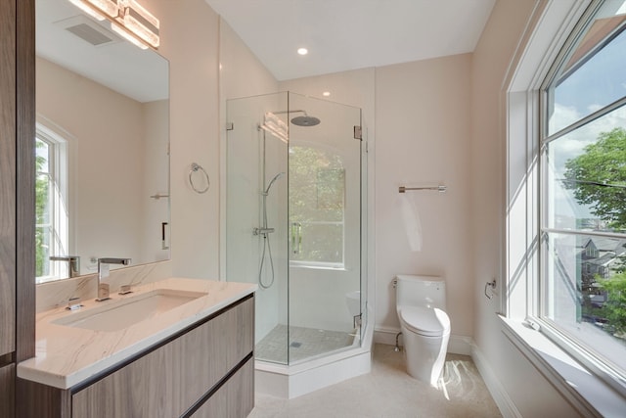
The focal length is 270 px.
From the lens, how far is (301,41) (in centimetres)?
234

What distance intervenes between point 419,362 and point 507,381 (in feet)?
1.81

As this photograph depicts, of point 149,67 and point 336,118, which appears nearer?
point 149,67

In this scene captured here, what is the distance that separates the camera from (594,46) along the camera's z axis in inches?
46.2

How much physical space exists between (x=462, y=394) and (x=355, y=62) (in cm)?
289

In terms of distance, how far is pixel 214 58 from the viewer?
6.57ft

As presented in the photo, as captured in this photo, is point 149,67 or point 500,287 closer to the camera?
point 149,67

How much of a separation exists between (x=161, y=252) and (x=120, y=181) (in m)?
0.44

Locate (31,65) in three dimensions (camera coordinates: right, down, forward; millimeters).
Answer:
(-747, -382, 726)

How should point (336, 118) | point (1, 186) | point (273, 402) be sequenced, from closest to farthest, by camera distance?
point (1, 186), point (273, 402), point (336, 118)

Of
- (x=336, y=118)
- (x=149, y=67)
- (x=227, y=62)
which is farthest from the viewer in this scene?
(x=336, y=118)

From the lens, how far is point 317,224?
2652 mm

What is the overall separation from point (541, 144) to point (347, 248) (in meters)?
1.64

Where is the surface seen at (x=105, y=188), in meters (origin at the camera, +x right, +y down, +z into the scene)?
(-0.99, -0.10, 1.30)

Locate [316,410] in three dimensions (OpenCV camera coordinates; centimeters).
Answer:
(2, 128, 174)

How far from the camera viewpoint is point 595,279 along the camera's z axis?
3.84ft

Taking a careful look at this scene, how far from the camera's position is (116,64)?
1.35 meters

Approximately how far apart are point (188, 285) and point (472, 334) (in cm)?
249

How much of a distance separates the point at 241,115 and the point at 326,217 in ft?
3.93

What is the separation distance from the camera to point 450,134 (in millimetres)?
2578

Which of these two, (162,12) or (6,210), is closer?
(6,210)

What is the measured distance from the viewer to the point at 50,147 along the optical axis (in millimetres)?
1079

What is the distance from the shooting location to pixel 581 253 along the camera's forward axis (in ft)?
4.18
